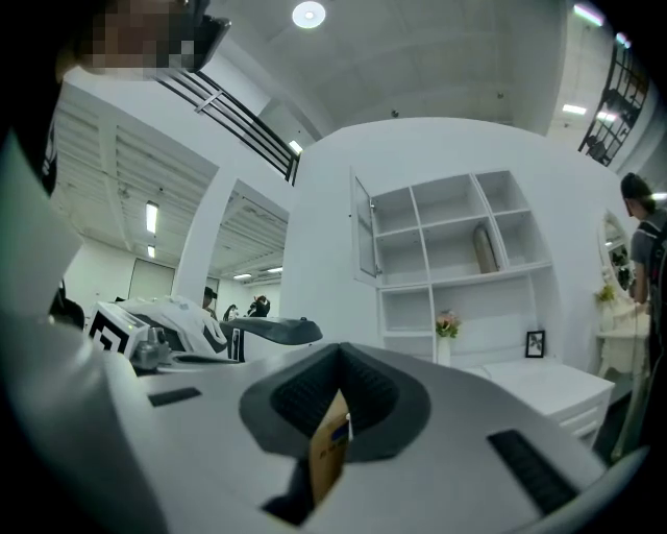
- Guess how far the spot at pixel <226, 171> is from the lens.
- around 120.1 cm
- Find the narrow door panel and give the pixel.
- <365, 235>
